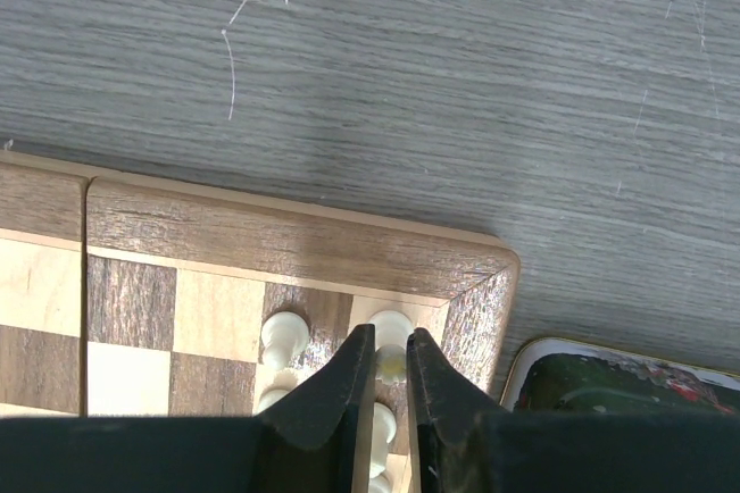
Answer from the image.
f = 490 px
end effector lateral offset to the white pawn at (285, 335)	Left by 35 mm
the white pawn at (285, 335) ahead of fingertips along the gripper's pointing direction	9 mm
